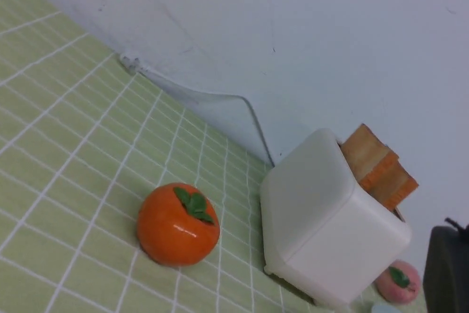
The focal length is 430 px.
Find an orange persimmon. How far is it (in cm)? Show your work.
Location: (177, 221)
Edges: (147, 196), (206, 255)
Span in the image = sqrt((206 - 147)**2 + (255 - 196)**2) = 83 px
Actual span ~ 7.9 cm
Distance from the camera = focal length * actual span / span in the image = 430 * 7.9 / 83 = 40.9 cm
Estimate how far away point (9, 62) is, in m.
0.462
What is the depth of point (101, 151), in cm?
47.1
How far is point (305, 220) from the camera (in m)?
0.504
